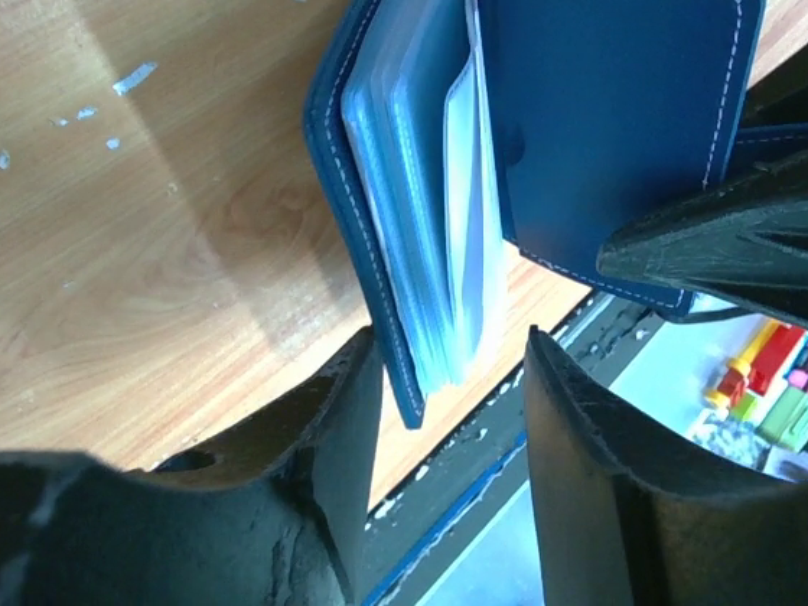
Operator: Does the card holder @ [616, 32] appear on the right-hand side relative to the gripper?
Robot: Yes.
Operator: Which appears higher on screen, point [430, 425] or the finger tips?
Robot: The finger tips.
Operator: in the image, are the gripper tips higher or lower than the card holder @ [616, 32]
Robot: Lower.
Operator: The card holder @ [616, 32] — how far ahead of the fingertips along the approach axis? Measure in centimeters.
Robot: 4.7 cm.
